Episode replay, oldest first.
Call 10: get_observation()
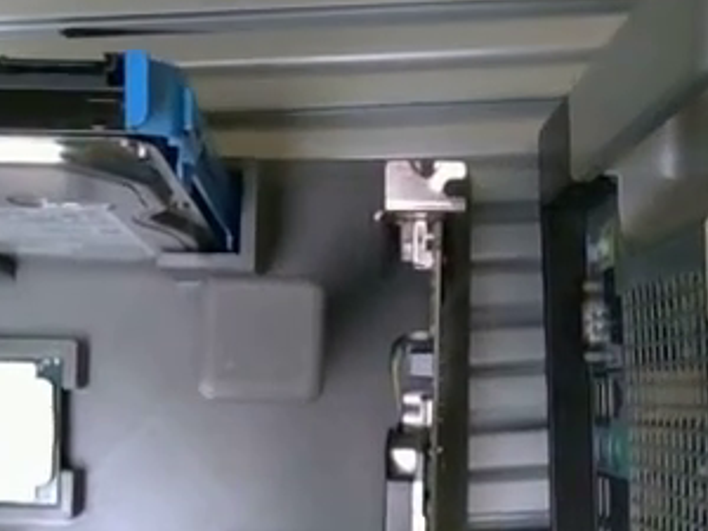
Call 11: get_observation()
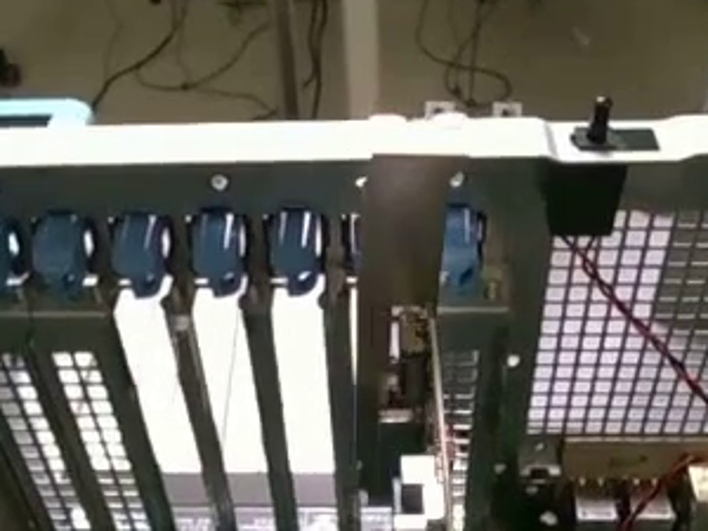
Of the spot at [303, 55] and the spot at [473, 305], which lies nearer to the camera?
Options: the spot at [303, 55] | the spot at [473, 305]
the spot at [473, 305]

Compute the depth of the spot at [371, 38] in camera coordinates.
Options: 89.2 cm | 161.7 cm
161.7 cm

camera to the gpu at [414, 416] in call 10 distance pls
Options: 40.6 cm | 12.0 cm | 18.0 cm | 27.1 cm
27.1 cm

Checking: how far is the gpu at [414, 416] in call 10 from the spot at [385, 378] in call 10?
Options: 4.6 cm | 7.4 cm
7.4 cm

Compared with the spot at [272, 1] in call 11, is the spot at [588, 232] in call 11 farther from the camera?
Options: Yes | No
No

